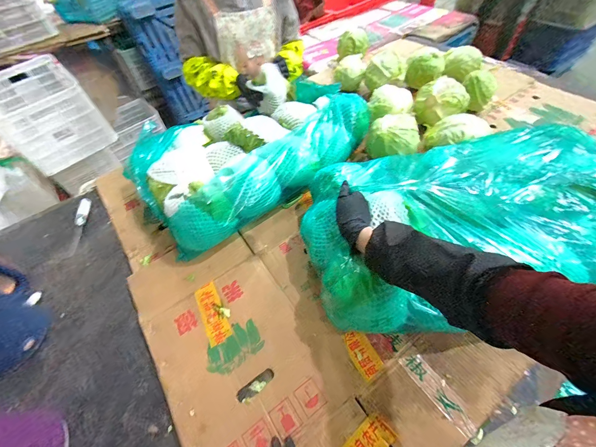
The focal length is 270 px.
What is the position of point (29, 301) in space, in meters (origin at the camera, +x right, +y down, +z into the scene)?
(-0.629, 0.182, 0.628)

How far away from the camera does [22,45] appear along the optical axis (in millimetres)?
1785

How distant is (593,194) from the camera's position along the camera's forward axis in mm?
531

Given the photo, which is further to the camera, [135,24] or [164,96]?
[164,96]

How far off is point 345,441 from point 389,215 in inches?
16.34

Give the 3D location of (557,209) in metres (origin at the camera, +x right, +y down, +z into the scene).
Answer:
(0.495, -0.026, 0.510)

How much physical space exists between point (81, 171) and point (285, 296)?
1719 millimetres

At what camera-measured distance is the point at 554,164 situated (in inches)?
23.44

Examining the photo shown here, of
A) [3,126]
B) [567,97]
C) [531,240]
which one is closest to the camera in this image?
[531,240]

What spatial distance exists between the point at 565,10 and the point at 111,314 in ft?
9.510

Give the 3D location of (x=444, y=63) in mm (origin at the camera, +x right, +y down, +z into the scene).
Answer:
(588, -640, 1075)

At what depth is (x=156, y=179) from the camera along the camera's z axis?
25.82 inches

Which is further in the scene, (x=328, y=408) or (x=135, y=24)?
(x=135, y=24)

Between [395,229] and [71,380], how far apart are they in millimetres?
719

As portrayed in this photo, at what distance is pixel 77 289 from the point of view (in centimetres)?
68.2

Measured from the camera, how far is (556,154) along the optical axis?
61.6 cm

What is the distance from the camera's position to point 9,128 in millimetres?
1214

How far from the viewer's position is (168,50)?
2059 millimetres

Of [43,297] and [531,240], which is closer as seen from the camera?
[531,240]

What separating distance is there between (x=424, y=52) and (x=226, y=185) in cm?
93.3

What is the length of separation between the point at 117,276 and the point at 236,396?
442mm

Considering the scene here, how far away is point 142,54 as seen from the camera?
6.722 ft

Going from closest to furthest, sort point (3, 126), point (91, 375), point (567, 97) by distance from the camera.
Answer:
point (91, 375) → point (567, 97) → point (3, 126)
